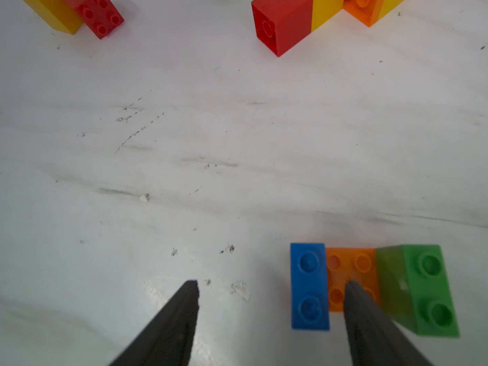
**Question:** From the gripper's fingertips, is the blue brick located at <308, 272> at most 3.1 centimeters away in a straight line? Write 1 for yes and 0 for no.
**Answer:** 1

**Question:** Do the gripper's fingertips sit within 14 centimeters of the green brick located at <415, 294>, measured in a straight line? Write 1 for yes and 0 for no.
**Answer:** 1

